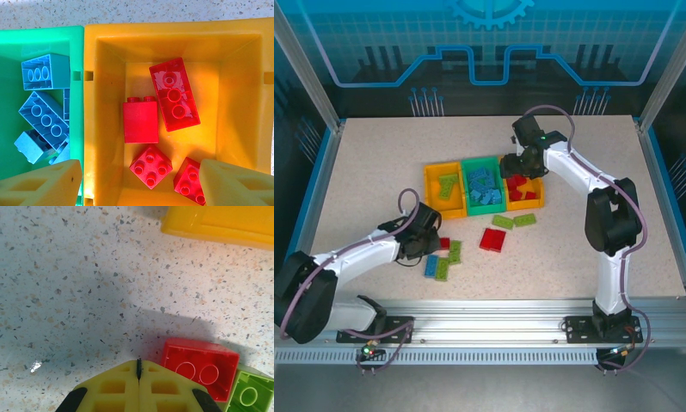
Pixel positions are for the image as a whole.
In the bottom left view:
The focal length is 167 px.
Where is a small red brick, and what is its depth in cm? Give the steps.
Position in the image: (200, 372)
Edge pixels: (162, 356), (233, 377)
Apparent size = sqrt((233 - 162)^2 + (377 - 356)^2) = 74 px
Physical size: about 4.6 cm
Distance from the camera = focal length * physical size / apparent size = 167 * 4.6 / 74 = 10.4 cm
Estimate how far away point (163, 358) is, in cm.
10.0
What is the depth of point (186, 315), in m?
0.12
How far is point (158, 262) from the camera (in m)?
0.11
